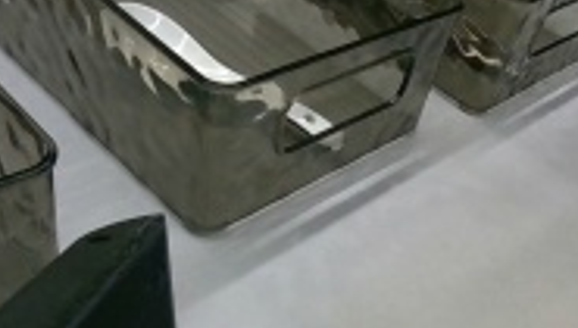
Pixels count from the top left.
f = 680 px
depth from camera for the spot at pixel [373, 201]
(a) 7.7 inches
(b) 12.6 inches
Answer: (b) 12.6 inches
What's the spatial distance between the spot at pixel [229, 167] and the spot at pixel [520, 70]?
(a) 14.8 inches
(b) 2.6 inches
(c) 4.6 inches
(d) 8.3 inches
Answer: (d) 8.3 inches
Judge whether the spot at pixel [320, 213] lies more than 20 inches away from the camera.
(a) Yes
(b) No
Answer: (b) No
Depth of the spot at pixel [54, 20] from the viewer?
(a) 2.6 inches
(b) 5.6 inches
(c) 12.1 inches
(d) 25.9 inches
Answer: (c) 12.1 inches
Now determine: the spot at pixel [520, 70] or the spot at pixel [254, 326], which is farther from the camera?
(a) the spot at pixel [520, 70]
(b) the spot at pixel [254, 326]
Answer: (a) the spot at pixel [520, 70]
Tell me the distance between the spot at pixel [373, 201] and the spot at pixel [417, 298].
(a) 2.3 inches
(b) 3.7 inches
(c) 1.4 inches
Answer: (a) 2.3 inches
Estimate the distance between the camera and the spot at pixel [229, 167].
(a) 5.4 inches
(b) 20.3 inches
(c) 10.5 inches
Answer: (c) 10.5 inches
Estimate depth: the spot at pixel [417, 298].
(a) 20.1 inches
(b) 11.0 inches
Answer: (b) 11.0 inches
